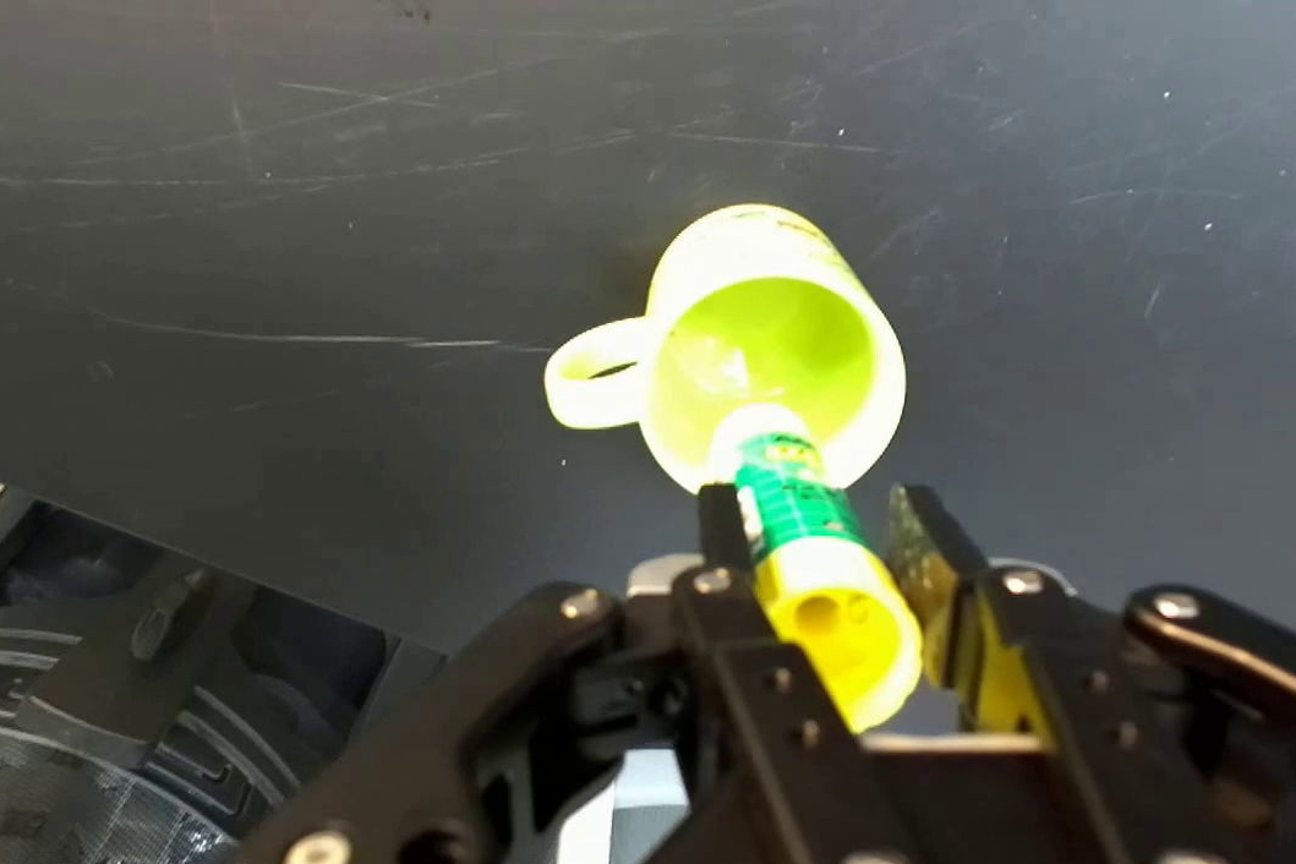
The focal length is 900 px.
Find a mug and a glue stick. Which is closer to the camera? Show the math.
Mug: at (760, 328), depth ≈ 37.6 cm
Glue stick: at (831, 601), depth ≈ 15.1 cm
Comparison: 15.1 < 37.6
Answer: glue stick
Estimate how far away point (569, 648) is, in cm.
11.1
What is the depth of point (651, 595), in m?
0.133
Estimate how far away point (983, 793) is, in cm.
8.9
